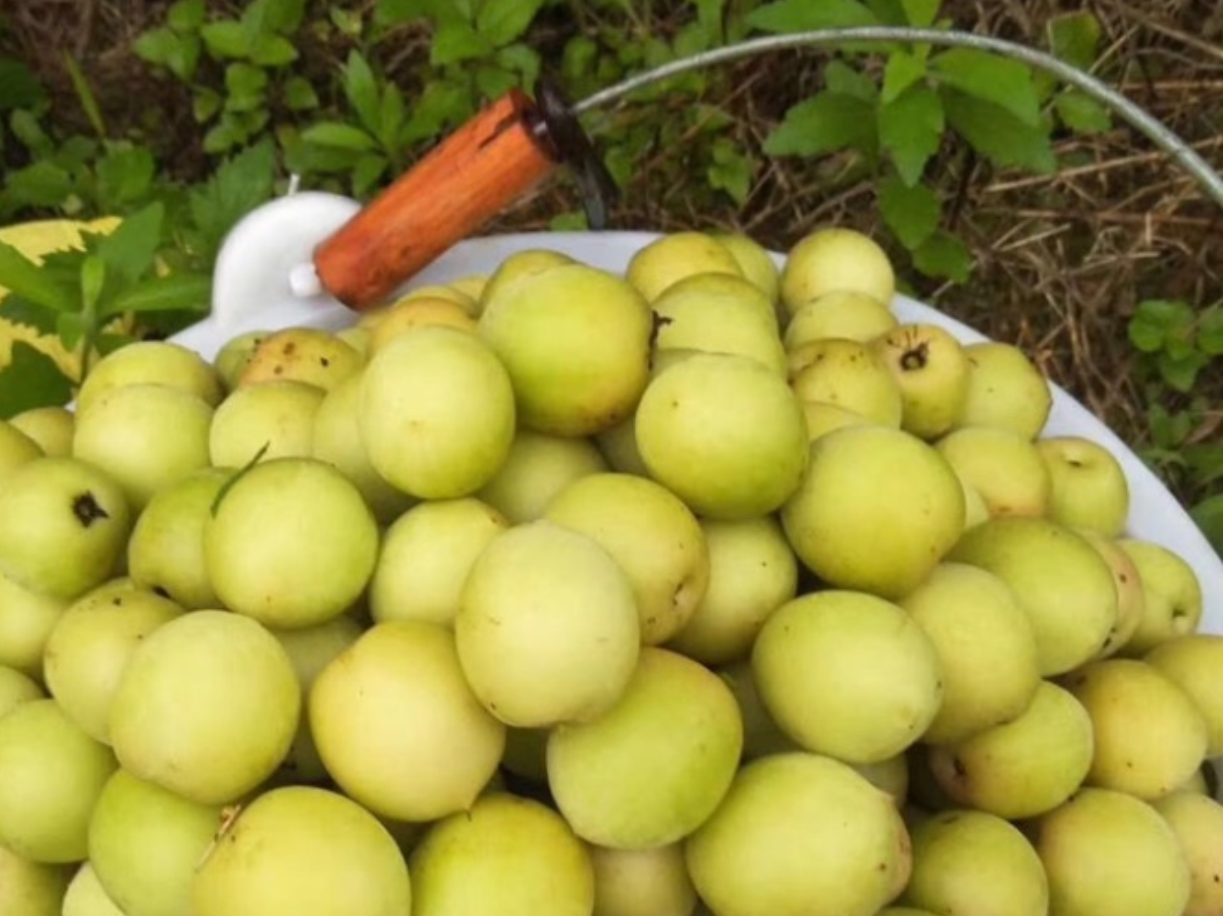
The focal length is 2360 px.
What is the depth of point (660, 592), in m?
0.63
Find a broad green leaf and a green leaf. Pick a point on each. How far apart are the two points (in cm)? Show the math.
Broad green leaf: pixel (810, 11), depth ~ 95.6 cm
Green leaf: pixel (10, 268), depth ~ 81.9 cm
Gap in the image plane ~ 32.1 cm
Depth gap = 95.6 - 81.9 = 13.7 cm
Straight-line distance = sqrt(gap in the image plane**2 + depth gap**2) = sqrt(32.1**2 + 13.7**2) = 34.9 cm
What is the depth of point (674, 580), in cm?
63.2
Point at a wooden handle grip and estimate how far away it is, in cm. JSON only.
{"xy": [437, 202], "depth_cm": 77.5}
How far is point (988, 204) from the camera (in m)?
1.12
